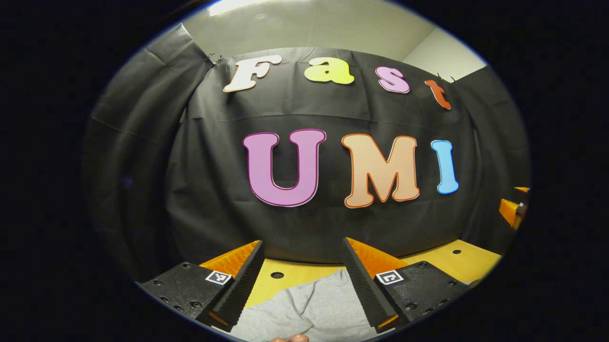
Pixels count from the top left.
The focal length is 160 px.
In camera coordinates, pixel (279, 262) has a depth of 55.8 centimeters.
Taking depth into account, pixel (263, 124) and pixel (299, 175) are 26.7 centimeters apart.
Relative to the camera, pixel (263, 124) sits at a depth of 55.1 centimeters.
Pixel (297, 62) lies at roughly 56.7 centimeters from the camera.
From the lens, pixel (299, 175) is about 52.0 centimeters away.
The camera is separated from pixel (348, 180) by 52.2 centimeters.
In camera coordinates, pixel (327, 198) has a depth of 52.6 centimeters.
